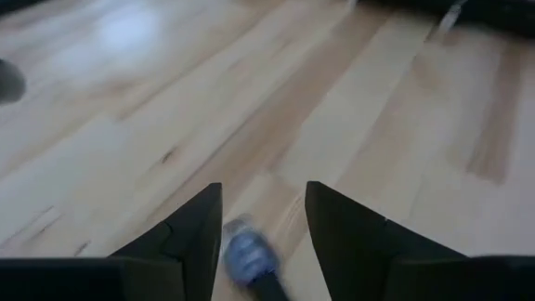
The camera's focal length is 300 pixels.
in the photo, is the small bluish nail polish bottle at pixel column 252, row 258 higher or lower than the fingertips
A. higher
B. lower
B
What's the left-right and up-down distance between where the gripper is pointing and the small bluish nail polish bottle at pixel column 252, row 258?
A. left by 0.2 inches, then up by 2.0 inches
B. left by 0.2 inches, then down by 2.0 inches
B
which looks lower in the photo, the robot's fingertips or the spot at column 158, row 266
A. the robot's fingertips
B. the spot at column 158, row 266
B
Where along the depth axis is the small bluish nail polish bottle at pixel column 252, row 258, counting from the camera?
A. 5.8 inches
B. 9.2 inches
A
